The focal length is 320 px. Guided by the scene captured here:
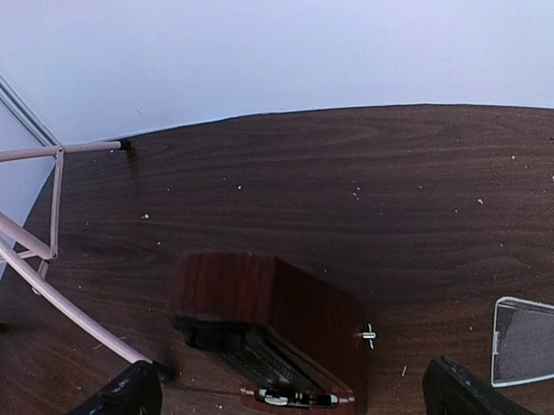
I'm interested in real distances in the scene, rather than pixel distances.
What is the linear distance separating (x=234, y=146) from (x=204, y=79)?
0.112m

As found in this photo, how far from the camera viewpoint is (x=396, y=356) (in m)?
0.238

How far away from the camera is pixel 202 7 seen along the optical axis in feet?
1.106

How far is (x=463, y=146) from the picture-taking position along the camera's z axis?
333mm

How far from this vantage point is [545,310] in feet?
0.688

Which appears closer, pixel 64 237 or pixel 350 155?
pixel 350 155

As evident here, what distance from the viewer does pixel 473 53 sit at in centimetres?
31.1

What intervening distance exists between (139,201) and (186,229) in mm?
110

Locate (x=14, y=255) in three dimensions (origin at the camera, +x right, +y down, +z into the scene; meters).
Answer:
(-0.249, 0.044, 0.229)

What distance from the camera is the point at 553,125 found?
1.016ft

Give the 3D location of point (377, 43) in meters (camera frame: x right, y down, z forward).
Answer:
(0.120, -0.200, 0.339)

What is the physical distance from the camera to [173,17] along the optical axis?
0.353 m

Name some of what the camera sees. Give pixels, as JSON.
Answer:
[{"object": "metronome", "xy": [282, 334]}, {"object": "clear wedge cover", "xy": [535, 341]}]

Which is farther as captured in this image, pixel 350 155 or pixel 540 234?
pixel 350 155

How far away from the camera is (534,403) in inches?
6.72

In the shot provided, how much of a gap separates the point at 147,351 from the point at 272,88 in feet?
1.212

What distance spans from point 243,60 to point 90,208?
0.333 meters

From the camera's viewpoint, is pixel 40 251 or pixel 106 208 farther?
pixel 106 208
